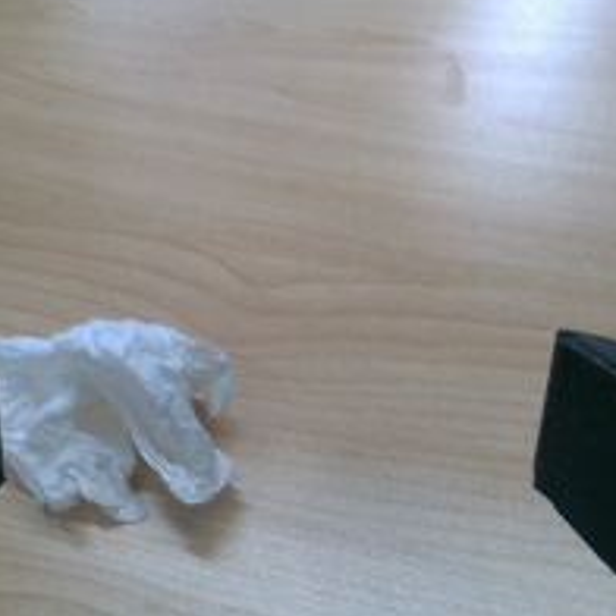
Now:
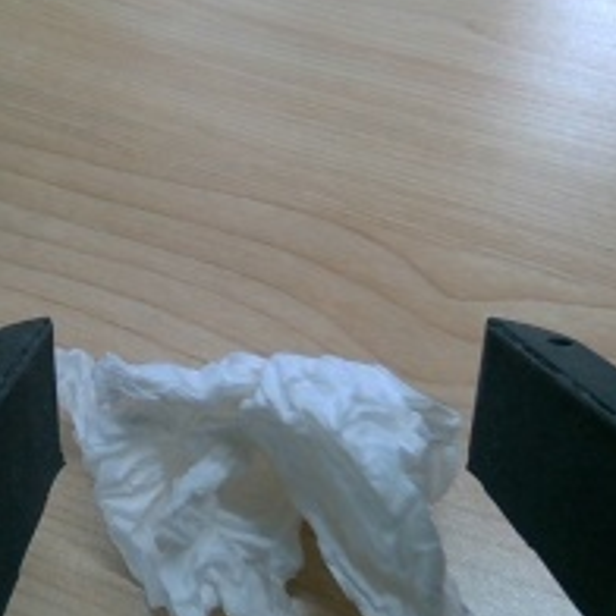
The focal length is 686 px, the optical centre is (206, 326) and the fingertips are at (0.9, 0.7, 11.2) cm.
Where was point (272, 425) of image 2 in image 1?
[90, 363]
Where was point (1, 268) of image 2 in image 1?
out of view
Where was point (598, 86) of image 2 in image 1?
[368, 128]
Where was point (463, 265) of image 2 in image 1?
[263, 264]
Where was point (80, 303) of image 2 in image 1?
out of view
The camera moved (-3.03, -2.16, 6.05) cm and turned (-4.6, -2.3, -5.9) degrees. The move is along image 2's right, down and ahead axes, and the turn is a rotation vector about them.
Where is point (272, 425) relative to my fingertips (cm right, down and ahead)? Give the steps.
Same point in image 1: (90, 363)
Lens distortion: small
Corrected for the turn = (90, 363) rotated by (4.6, 2.3, 5.9) degrees = (118, 297)
Disparity in x = 118 − 272 = -154 px
Pixels from centre = 118 − 206 = -88 px
Depth = (focal length × move right − pixels from centre × move ahead) ÷ disparity = (686 × (-3.03) − (-88) × 6.05) ÷ (-154) = (-2078.58 − (-532.4)) ÷ (-154) = -1546.18 ÷ (-154) = 10.0 cm
Right of the camera = (x − centre x) × depth ÷ focal length = (272 − 206) × 10.0 ÷ 686 = 1.0 cm
Down from the camera = (y − centre y) × depth ÷ focal length = (425 − 326) × 10.0 ÷ 686 = 1.4 cm
Offset = (right, down, depth) − fingertips = (1.0, 1.4, 10.0) − (0.9, 0.7, 11.2) = (0.1, 0.7, -1.2) cm
Is that point where the fingertips would close? yes
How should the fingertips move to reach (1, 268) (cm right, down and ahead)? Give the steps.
Same point in image 1: out of view, so can't triangulate
Estimated depth ≈ 17.2 cm
Right of the camera = (x − centre x) × depth ÷ focal length = (1 − 206) × 17.2 ÷ 686 = -5.1 cm
Down from the camera = (y − centre y) × depth ÷ focal length = (268 − 326) × 17.2 ÷ 686 = -1.5 cm
Offset = (right, down, depth) − fingertips = (-5.1, -1.5, 17.2) − (0.9, 0.7, 11.2) = (-6.0, -2.2, 6.0) cm
Is that point where the fingertips would close? no
